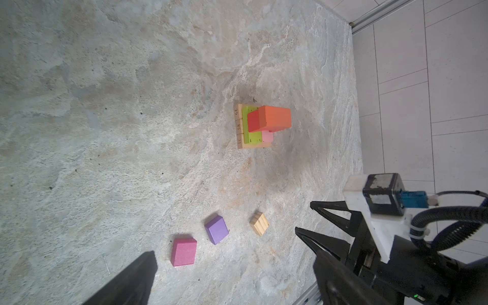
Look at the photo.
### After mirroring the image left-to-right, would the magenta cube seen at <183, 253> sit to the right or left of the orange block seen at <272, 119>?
right

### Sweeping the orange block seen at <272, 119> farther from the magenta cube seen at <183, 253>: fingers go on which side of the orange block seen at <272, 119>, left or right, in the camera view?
left

